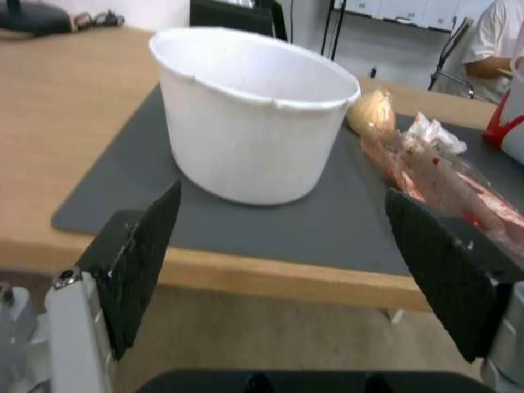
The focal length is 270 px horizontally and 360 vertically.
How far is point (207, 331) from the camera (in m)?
1.047
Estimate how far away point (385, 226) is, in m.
0.297
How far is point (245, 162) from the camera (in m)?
0.253
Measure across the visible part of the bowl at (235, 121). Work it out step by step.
Real span ≈ 21.8 cm
Opposite edges: (212, 193), (265, 35)
Apparent span = √((265 - 212)² + (193 - 35)²) = 167 px
